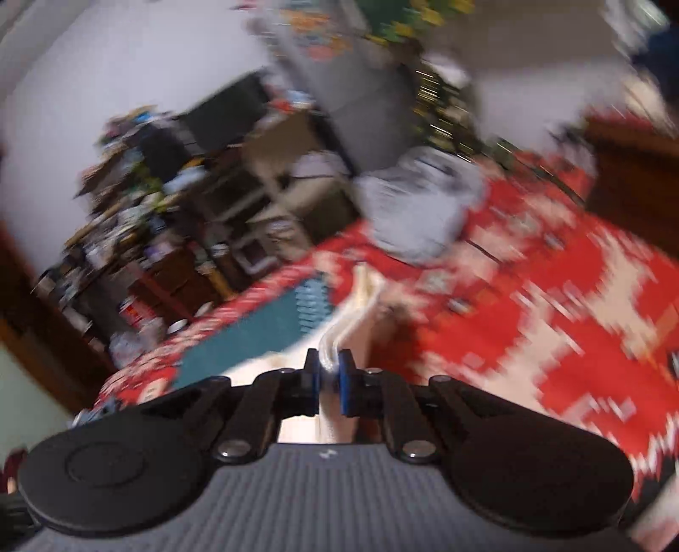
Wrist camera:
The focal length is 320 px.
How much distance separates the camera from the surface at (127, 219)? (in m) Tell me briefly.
Roughly 1.67 m from the viewpoint.
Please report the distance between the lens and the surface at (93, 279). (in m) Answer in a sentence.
It's 1.77 m away.
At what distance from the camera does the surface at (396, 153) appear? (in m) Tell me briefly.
Close to 1.60 m.
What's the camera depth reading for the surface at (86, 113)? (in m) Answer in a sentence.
Its depth is about 1.49 m.
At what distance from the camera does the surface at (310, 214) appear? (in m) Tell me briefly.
Close to 1.65 m.
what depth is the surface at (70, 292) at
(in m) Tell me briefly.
Somewhere near 1.75 m.
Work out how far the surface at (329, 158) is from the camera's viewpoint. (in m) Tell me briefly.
Approximately 1.58 m.
